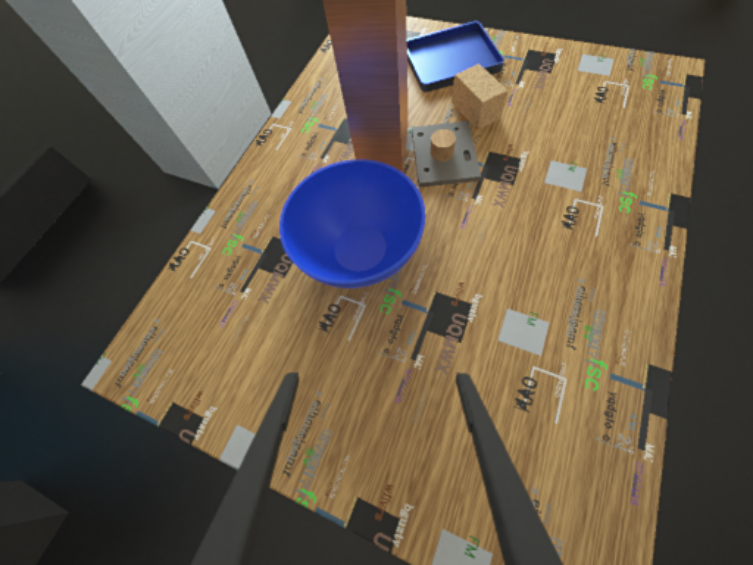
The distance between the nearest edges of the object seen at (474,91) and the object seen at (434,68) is 3 cm.
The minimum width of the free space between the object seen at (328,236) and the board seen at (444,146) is 6 cm.
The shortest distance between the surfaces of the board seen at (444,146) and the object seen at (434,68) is 8 cm.
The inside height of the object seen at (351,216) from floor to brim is 7 cm.
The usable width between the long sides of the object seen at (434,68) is 11 cm.
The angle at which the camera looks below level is 65°.
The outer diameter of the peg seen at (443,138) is 3 cm.
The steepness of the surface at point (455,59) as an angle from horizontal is 0°.
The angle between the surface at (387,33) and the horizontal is 90°.
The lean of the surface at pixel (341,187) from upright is 28°.
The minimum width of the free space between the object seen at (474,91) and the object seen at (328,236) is 17 cm.
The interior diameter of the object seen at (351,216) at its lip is 15 cm.
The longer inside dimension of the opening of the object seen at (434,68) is 12 cm.
